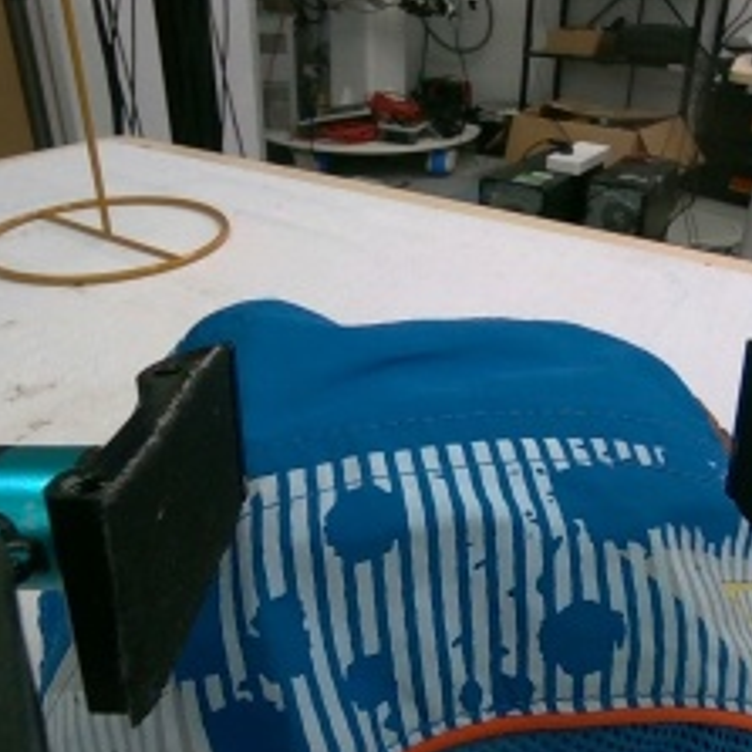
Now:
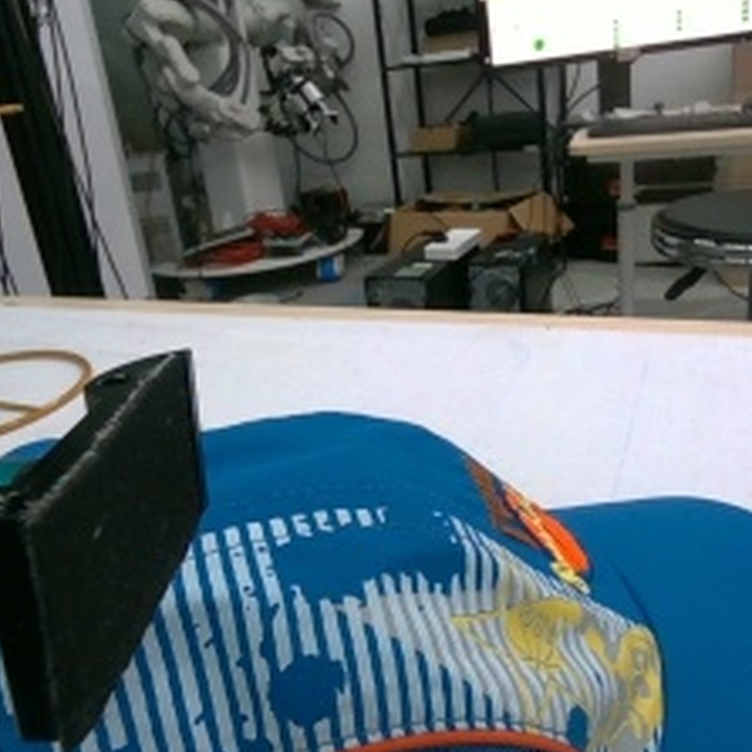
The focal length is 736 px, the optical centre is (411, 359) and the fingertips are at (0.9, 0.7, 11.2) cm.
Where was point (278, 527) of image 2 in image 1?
[555, 449]
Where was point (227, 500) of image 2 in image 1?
[496, 408]
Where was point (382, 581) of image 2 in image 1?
[666, 532]
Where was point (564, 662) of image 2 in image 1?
out of view
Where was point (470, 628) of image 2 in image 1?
[737, 599]
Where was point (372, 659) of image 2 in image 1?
[654, 617]
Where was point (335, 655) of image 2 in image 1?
[617, 606]
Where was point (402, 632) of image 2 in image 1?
[685, 593]
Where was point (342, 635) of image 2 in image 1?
[625, 585]
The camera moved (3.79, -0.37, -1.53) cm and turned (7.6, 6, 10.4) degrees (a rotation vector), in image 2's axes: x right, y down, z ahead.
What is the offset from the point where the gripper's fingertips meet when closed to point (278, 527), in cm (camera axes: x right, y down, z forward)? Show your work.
Same point in image 1: (555, 449)
Lens distortion: small
With the camera's turn undone = (555, 449) rotated by (-7.6, -6, -10.4) degrees = (502, 527)
Disparity in x = 502 - 278 = 224 px
Pixels from centre = 502 - 411 = 91 px
Depth = (focal length · move right - pixels from centre · move ahead) / disparity = (736 · 3.79 - 91 · (-1.53)) / 224 = (2789.44 - (-139.23)) / 224 = 2928.67 / 224 = 13.1 cm
Right of the camera = (x - centre x) · depth / focal length = (278 - 411) · 13.1 / 736 = -2.4 cm
Down from the camera = (y - centre y) · depth / focal length = (527 - 359) · 13.1 / 736 = 3.0 cm
From the fingertips = (right, down, depth) - fingertips = (-2.4, 3.0, 13.1) - (0.9, 0.7, 11.2) = (-3.3, 2.3, 1.9) cm
Between the fingers? no
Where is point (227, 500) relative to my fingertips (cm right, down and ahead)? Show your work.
Same point in image 1: (496, 408)
Lens distortion: small
With the camera's turn undone = (496, 408) rotated by (-7.6, -6, -10.4) degrees = (436, 497)
Disparity in x = 436 - 227 = 209 px
Pixels from centre = 436 - 411 = 25 px
Depth = (focal length · move right - pixels from centre · move ahead) / disparity = (736 · 3.79 - 25 · (-1.53)) / 209 = (2789.44 - (-38.25)) / 209 = 2827.69 / 209 = 13.5 cm
Right of the camera = (x - centre x) · depth / focal length = (227 - 411) · 13.5 / 736 = -3.4 cm
Down from the camera = (y - centre y) · depth / focal length = (500 - 359) · 13.5 / 736 = 2.6 cm
From the fingertips = (right, down, depth) - fingertips = (-3.4, 2.6, 13.5) - (0.9, 0.7, 11.2) = (-4.3, 1.9, 2.3) cm
Between the fingers? no
